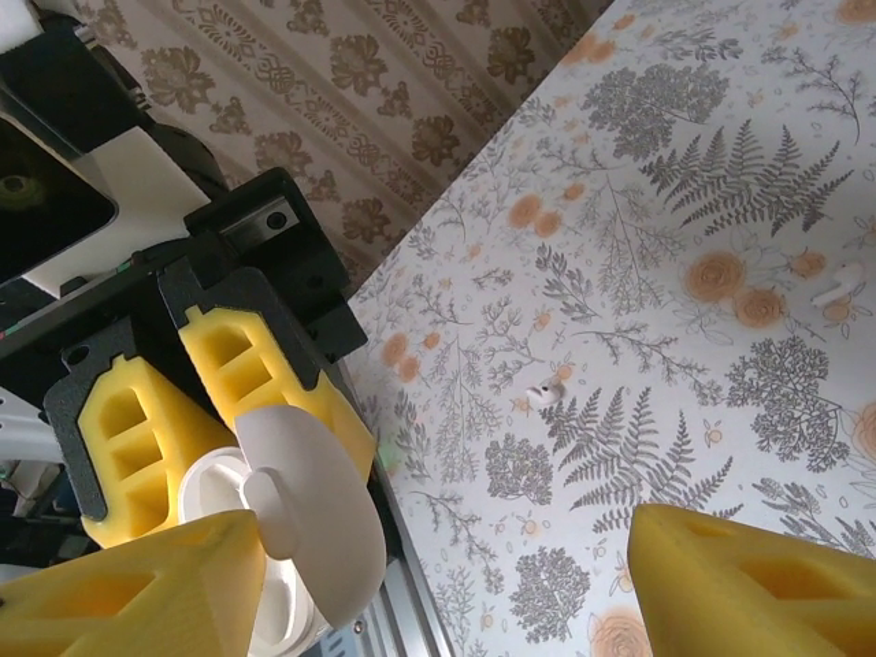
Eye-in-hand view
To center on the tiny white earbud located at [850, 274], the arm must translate right.
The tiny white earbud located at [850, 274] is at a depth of 12.4 inches.
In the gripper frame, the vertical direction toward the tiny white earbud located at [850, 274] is down.
